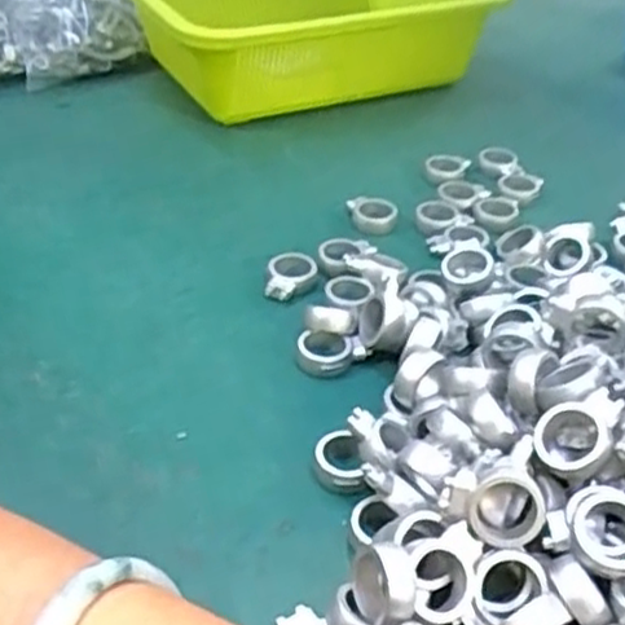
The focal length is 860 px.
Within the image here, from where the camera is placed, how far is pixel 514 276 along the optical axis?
1.492 feet

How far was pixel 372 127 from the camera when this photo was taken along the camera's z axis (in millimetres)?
617

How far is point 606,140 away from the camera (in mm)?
613

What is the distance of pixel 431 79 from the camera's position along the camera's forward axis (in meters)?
0.65

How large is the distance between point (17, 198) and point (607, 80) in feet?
1.51

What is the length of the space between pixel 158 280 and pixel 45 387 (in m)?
0.09

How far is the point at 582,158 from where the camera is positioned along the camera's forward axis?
1.962ft

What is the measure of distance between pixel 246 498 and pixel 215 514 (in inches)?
0.55

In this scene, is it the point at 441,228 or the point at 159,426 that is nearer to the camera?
the point at 159,426

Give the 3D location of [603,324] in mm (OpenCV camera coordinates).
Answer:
(123, 5, 363)

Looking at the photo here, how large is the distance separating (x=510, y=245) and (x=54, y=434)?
0.26m

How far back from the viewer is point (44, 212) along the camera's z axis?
492 mm

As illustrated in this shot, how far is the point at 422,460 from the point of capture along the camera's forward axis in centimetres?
31.5

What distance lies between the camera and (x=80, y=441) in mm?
354

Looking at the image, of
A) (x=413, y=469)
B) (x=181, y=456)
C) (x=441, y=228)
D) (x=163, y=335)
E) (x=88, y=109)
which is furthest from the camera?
(x=88, y=109)

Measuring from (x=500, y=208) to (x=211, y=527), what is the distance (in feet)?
0.92

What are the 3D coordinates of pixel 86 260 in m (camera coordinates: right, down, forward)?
(-0.120, -0.028, 0.459)

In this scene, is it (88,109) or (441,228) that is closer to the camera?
(441,228)

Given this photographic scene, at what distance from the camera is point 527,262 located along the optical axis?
46.1 centimetres

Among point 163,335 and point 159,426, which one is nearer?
point 159,426

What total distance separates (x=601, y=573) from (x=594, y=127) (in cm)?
42.7

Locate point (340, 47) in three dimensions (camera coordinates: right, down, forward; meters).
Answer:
(0.020, -0.182, 0.588)

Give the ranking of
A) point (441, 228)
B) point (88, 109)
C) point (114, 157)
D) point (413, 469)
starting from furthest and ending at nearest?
point (88, 109) > point (114, 157) > point (441, 228) > point (413, 469)
